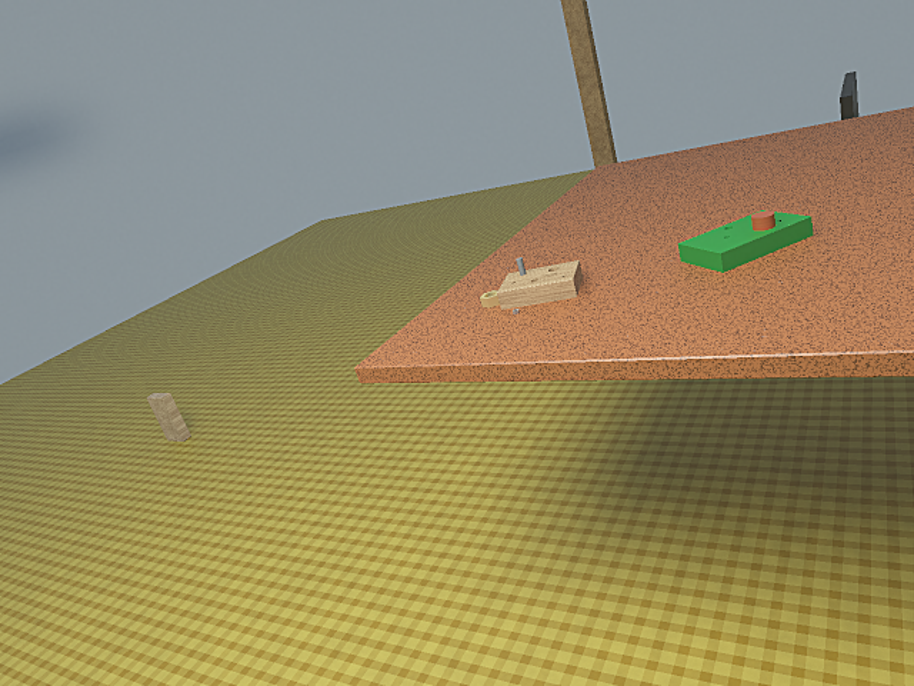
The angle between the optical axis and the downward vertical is 69 degrees.
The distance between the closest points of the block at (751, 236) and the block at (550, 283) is 6 in.
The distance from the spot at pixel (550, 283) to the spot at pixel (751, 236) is 12 in.
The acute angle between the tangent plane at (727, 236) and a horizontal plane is 0 degrees.
